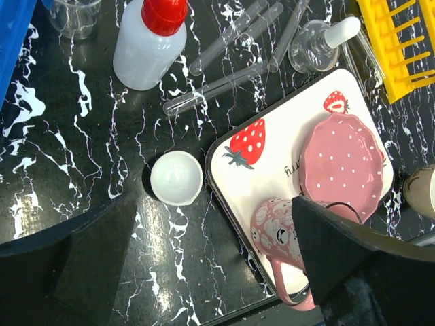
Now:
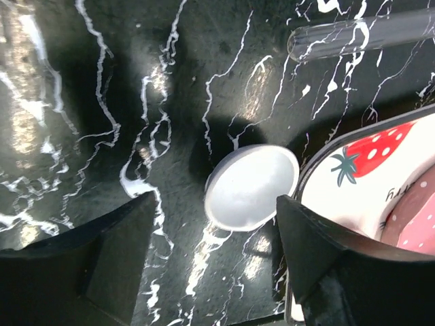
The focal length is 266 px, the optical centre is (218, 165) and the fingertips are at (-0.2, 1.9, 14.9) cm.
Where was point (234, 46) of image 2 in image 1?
[141, 119]
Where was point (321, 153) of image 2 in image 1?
[208, 152]
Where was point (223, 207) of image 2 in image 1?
[167, 194]
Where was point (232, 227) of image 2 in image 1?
[178, 203]
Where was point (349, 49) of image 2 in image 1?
[197, 104]
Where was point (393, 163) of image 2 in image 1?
[271, 150]
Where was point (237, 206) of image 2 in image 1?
[175, 190]
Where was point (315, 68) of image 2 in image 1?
[185, 116]
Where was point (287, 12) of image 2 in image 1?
[158, 101]
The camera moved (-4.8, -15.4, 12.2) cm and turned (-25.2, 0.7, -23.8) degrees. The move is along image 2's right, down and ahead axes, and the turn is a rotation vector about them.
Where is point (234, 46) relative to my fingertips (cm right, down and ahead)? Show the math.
Match in image 1: (141, 119)
Lens distortion: small
With the camera's turn undone = (141, 119) rotated by (25.2, -0.7, 23.8) degrees = (178, -56)
Disparity in y = -56 - 46 = -102 px
Pixels from centre = -56 - 165 = -221 px
Depth = (focal length * move down - pixels from centre * move ahead) / disparity = (266 * (-15.4) - (-221) * 12.2) / (-102) = (-4096.4 - (-2696.2)) / (-102) = -1400.2 / (-102) = 13.7 cm
Right of the camera = (x - centre x) * depth / focal length = (234 - 218) * 13.7 / 266 = 0.8 cm
Down from the camera = (y - centre y) * depth / focal length = (46 - 165) * 13.7 / 266 = -6.1 cm
Offset = (right, down, depth) - fingertips = (0.8, -6.1, 13.7) - (-0.2, 1.9, 14.9) = (1.0, -8.0, -1.2) cm
Is that point where the fingertips would close? no
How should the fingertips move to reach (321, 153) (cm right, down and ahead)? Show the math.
Match in image 1: (208, 152)
Lens distortion: small
With the camera's turn undone = (208, 152) rotated by (25.2, -0.7, 23.8) degrees = (237, 23)
Disparity in y = 23 - 153 = -130 px
Pixels from centre = 23 - 165 = -142 px
Depth = (focal length * move down - pixels from centre * move ahead) / disparity = (266 * (-15.4) - (-142) * 12.2) / (-130) = (-4096.4 - (-1732.4)) / (-130) = -2364 / (-130) = 18.2 cm
Right of the camera = (x - centre x) * depth / focal length = (321 - 218) * 18.2 / 266 = 7.0 cm
Down from the camera = (y - centre y) * depth / focal length = (153 - 165) * 18.2 / 266 = -0.8 cm
Offset = (right, down, depth) - fingertips = (7.0, -0.8, 18.2) - (-0.2, 1.9, 14.9) = (7.2, -2.7, 3.3) cm
Is that point where the fingertips would close? no
